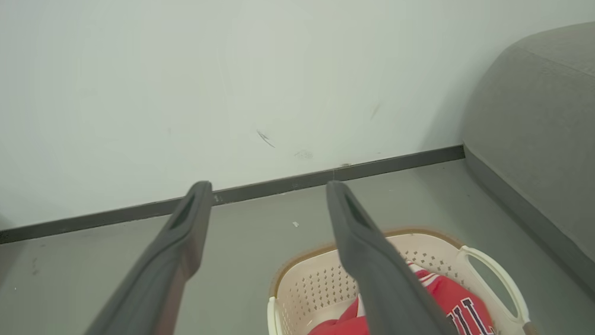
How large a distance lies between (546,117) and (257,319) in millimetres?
569

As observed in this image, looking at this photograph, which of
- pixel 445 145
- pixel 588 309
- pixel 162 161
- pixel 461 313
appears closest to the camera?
pixel 461 313

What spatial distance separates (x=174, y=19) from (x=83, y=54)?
17.9 cm

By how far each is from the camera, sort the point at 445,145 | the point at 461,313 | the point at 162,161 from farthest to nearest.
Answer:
the point at 445,145
the point at 162,161
the point at 461,313

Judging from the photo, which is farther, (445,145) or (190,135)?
(445,145)

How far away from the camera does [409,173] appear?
759mm

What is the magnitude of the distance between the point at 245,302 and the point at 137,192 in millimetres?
382

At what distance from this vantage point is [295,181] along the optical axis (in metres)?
0.744

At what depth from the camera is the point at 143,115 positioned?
0.566 m

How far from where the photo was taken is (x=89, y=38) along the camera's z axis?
0.456 meters

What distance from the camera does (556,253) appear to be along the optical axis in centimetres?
56.1

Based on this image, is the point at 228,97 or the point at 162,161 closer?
the point at 228,97

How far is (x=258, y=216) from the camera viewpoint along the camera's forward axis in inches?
27.08

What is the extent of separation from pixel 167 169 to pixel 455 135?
707mm

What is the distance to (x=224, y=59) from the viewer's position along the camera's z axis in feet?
1.717

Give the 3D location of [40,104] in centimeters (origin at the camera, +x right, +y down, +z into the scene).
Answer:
(-50.2, -12.1, 51.1)

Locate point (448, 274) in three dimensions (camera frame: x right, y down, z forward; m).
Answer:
(0.222, 0.157, 0.451)

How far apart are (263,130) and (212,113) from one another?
11.8 cm

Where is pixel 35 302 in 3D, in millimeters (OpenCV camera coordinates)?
(-521, 272, 537)

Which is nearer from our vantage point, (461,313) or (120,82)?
(461,313)

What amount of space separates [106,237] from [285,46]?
598 mm

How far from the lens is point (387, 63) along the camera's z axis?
0.585 meters

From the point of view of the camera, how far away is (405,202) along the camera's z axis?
686 mm
